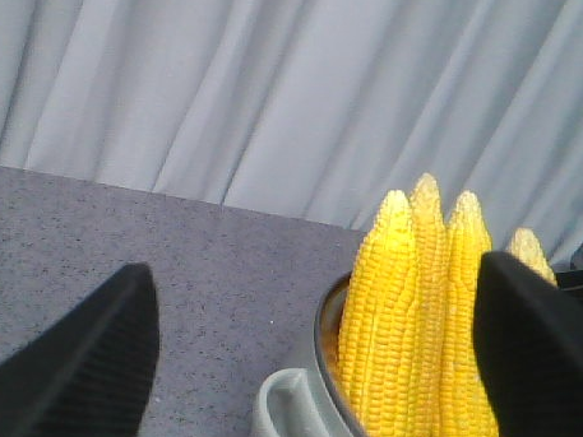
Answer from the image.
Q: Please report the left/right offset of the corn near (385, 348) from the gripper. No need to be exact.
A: 4cm to the right
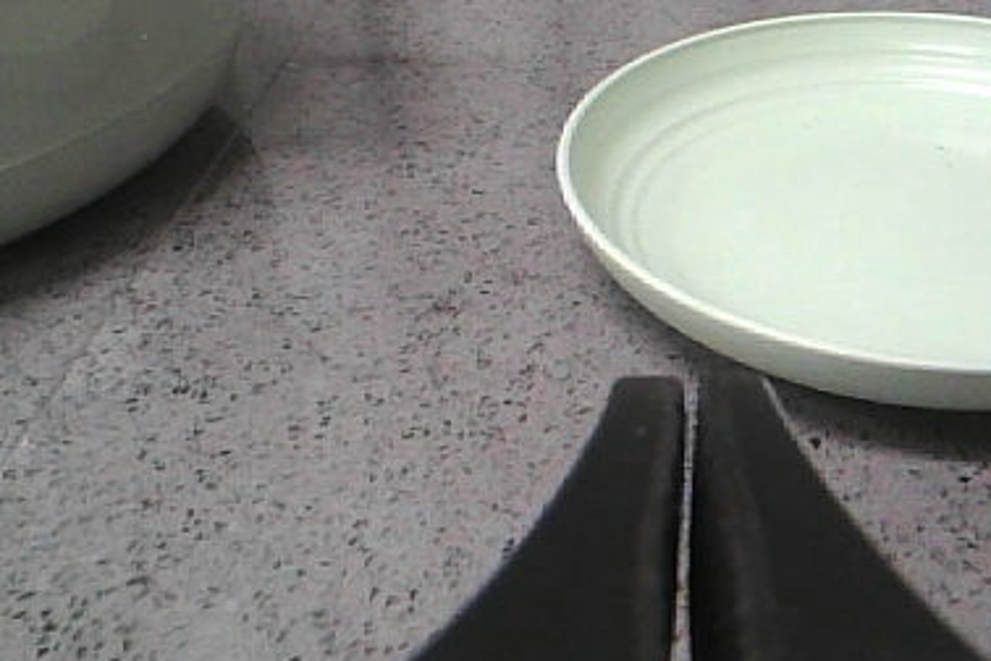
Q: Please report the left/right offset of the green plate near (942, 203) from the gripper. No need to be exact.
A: 7cm to the right
